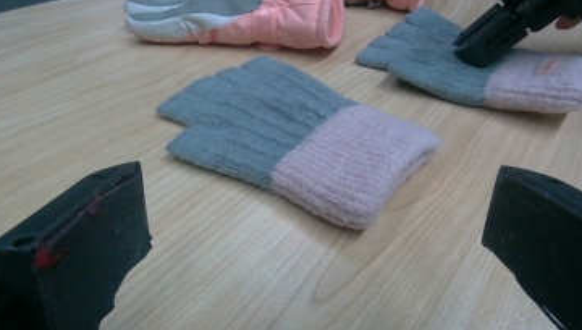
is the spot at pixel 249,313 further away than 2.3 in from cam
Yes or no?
yes
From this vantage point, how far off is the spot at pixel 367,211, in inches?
roughly 5.8 in
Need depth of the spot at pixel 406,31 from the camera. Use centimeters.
roughly 30.0 cm
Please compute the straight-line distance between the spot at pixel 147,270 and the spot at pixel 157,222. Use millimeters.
roughly 26 mm
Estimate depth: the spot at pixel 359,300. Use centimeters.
roughly 13.3 cm
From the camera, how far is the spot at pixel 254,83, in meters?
roughly 0.237 m
